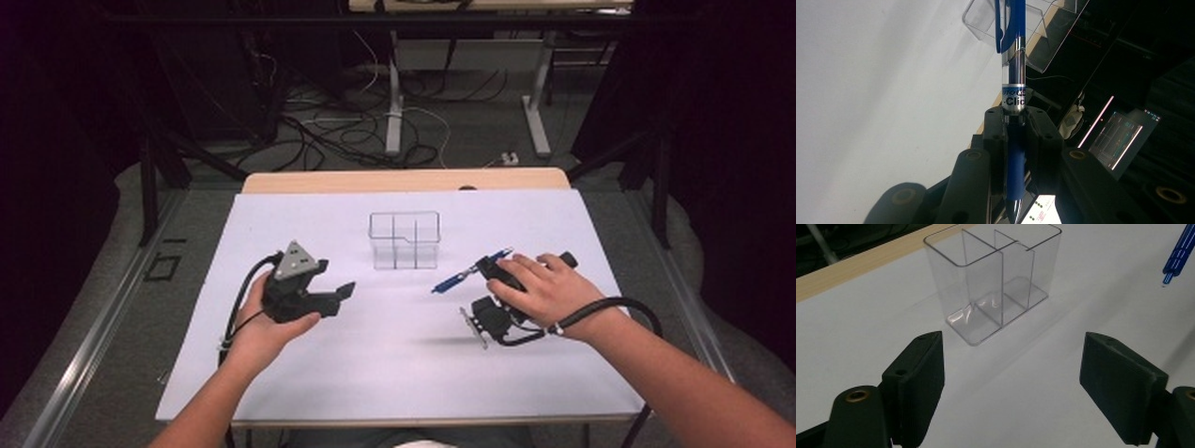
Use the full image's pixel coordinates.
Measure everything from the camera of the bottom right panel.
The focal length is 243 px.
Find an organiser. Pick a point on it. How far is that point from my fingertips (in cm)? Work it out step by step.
Where the fingertips would meet: at (1019, 351), depth: about 11.2 cm
Organiser: at (996, 274), depth: about 21.7 cm
Forward = object depth - fingertip depth = 21.7 - 11.2 = 10.5 cm
Right of the fingertips: about -1.2 cm
Down from the fingertips: about -6.7 cm
Total distance = sqrt(forward^2 + right^2 + down^2) = sqrt(10.5^2 + (-1.2)^2 + (-6.7)^2) = 12.5 cm
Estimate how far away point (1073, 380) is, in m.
0.24
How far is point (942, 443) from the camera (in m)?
0.21
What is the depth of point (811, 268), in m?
1.42
